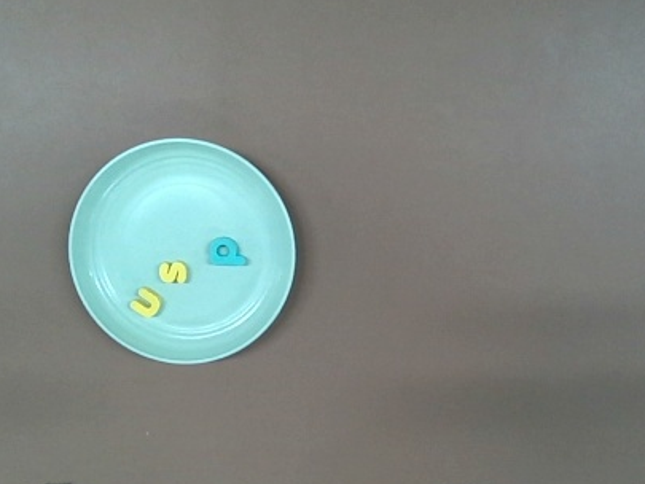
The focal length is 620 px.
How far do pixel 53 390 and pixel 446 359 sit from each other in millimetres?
376

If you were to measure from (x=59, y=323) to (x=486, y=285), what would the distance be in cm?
39.9

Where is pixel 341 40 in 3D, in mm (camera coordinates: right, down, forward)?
(16, -173, 543)

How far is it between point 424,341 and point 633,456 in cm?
23.7

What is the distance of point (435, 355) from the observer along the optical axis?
0.577 metres

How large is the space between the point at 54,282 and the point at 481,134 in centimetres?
41.1

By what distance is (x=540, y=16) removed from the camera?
0.544m

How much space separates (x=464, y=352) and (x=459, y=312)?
0.039 metres

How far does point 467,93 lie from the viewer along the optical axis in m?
0.550

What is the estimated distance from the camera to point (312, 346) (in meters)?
0.573

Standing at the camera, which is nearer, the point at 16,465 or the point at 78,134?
the point at 78,134

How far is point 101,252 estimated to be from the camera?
548mm

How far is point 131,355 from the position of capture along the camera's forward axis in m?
0.571

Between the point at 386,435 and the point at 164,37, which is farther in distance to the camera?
the point at 386,435

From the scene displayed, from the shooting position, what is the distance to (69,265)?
56.1 cm

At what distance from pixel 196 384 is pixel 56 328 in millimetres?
142

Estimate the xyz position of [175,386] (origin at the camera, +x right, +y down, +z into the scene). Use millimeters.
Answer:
(-140, 137, 575)

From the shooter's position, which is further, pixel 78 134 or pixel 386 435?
pixel 386 435

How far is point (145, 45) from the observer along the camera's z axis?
1.769 feet

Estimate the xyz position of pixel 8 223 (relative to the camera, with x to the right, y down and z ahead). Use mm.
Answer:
(-287, -17, 555)

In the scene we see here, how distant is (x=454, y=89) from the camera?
0.550 m
